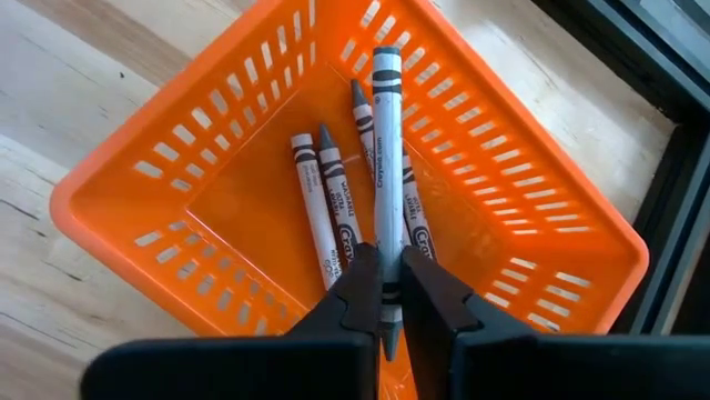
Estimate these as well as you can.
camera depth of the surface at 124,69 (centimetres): 13.8
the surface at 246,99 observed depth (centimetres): 12.2
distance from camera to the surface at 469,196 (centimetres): 17.0
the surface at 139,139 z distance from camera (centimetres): 9.0
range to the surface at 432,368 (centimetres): 7.2
